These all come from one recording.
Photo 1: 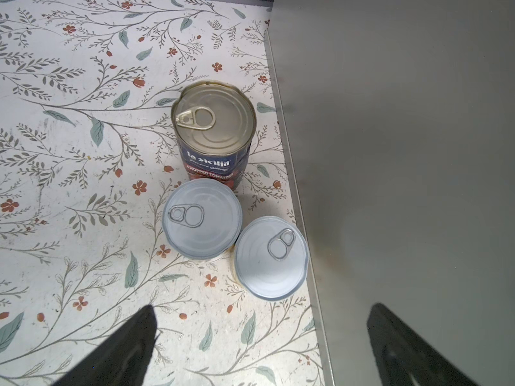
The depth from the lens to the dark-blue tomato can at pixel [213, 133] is 19.1 cm.
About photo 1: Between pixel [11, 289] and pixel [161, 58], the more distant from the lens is pixel [161, 58].
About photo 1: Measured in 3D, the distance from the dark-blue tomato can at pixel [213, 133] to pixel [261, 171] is 12.3 cm.
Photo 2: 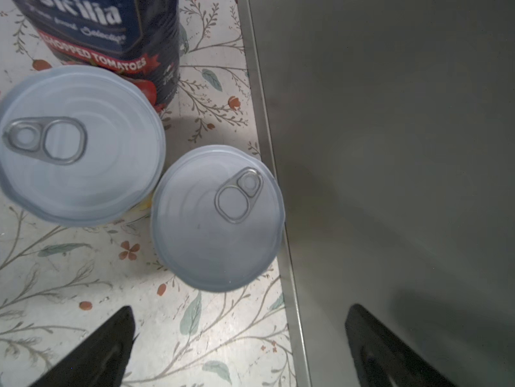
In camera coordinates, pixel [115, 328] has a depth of 7.6 cm.
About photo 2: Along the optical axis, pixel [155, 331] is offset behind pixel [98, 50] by 5.6 cm.
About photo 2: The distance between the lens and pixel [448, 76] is 7.4 cm.
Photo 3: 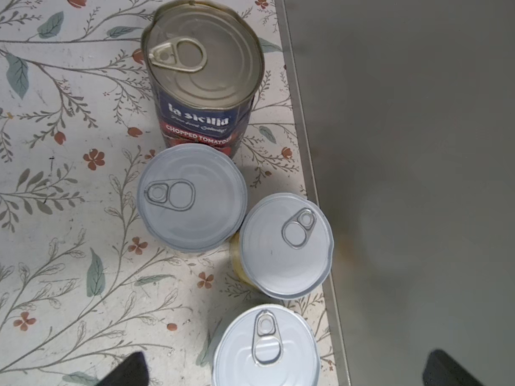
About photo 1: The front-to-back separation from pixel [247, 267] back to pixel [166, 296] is 3.3 cm.
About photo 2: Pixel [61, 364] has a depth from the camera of 5.9 cm.
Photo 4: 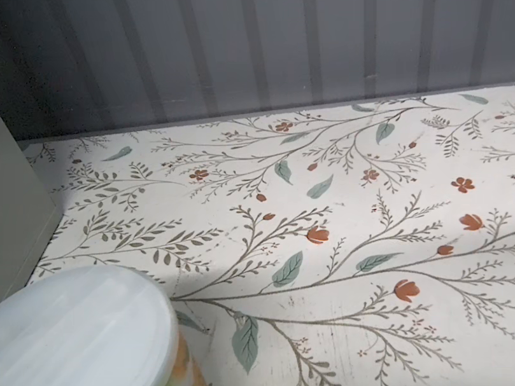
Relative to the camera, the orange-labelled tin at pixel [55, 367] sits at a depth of 14.7 cm.
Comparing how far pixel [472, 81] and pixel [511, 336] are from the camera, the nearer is pixel [511, 336].
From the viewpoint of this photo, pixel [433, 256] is 25.9 cm away.
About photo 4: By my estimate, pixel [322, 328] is 23.5 cm from the camera.
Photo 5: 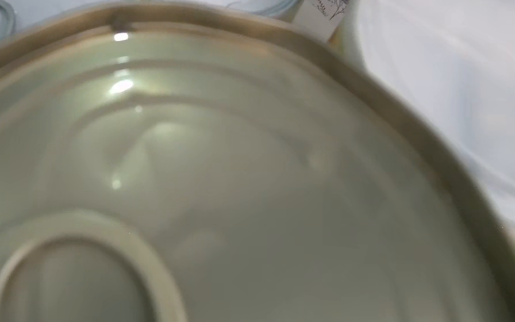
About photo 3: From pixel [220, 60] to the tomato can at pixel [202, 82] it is 1.9 cm.
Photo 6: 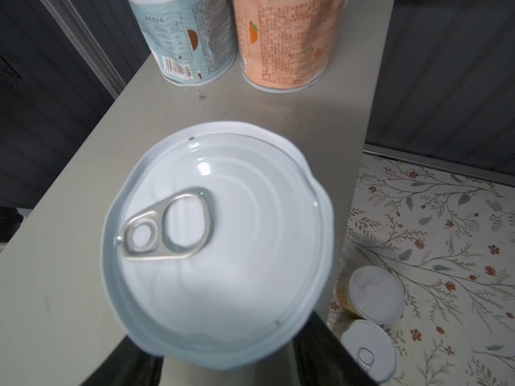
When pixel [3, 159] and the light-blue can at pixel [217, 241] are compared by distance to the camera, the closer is the light-blue can at pixel [217, 241].
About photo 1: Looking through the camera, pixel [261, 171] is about 30.4 cm away.
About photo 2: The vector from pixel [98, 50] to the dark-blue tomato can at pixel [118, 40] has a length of 1.4 cm.
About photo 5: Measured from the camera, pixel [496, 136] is 9.5 cm away.
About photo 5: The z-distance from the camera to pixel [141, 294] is 9.1 cm.
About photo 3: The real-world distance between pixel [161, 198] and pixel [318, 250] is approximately 12.0 cm.
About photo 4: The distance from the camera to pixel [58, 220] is 36.3 cm.
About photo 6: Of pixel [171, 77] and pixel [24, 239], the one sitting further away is pixel [171, 77].
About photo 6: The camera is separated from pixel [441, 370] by 38.8 cm.
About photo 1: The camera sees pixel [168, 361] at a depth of 22.0 cm.
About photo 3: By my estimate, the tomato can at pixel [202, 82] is 18.4 cm from the camera.
